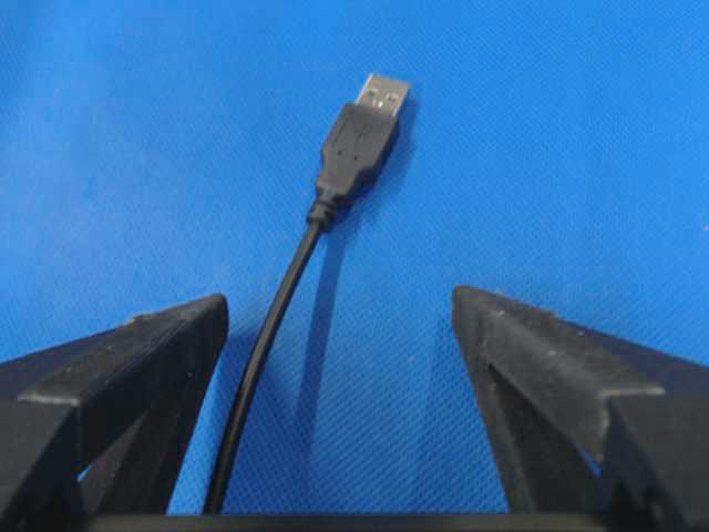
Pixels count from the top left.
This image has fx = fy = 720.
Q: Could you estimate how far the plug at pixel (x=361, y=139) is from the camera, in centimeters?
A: Approximately 17.6 cm
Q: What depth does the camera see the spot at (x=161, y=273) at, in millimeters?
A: Approximately 177 mm
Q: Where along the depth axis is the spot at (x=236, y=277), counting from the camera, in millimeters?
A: Approximately 175 mm
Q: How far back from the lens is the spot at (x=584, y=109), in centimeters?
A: Approximately 18.6 cm
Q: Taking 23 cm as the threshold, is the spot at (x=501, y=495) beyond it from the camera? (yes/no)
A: No
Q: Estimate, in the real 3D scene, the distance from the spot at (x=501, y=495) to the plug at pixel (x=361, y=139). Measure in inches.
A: Approximately 3.5 in
